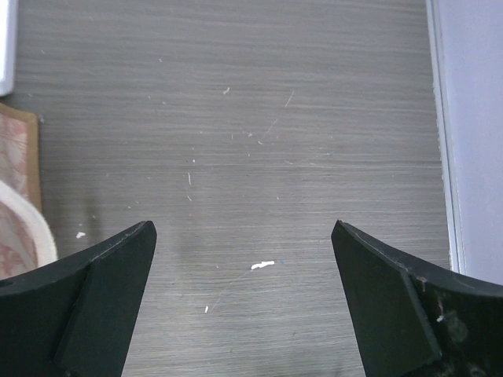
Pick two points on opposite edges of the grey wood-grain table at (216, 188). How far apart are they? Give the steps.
Physical size: about 55.6 cm
Opposite edges: (42, 188), (441, 188)
Apparent size = 441 - 42 = 399 px
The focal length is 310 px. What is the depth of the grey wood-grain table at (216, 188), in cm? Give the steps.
Distance = focal length * physical size / apparent size = 310 * 55.6 / 399 = 43.2 cm
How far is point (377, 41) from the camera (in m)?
0.485
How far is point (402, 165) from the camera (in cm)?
45.7
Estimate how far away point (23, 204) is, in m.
0.246
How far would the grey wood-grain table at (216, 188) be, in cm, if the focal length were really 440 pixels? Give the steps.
Distance = focal length * physical size / apparent size = 440 * 55.6 / 399 = 61.3 cm
